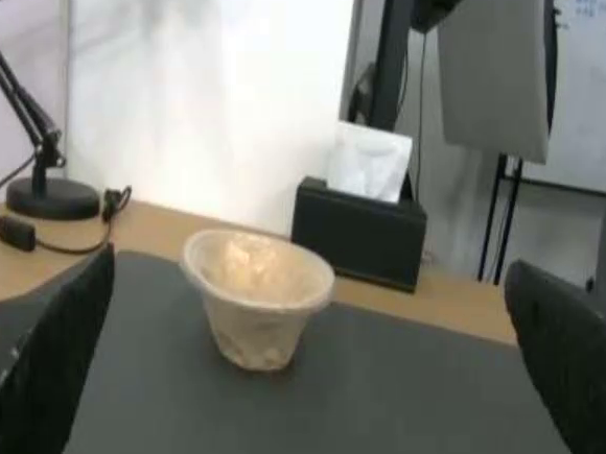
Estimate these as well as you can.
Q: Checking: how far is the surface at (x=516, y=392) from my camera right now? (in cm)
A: It's 54.8 cm away.
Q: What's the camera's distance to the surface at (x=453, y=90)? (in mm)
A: 2145 mm or so.
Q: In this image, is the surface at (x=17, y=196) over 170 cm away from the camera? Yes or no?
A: No.
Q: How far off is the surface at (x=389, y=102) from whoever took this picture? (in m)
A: Depth: 1.047 m.
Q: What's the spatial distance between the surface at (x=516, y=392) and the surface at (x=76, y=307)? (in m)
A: Best guess: 0.536 m.
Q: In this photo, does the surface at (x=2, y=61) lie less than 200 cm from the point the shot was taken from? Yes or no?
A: Yes.
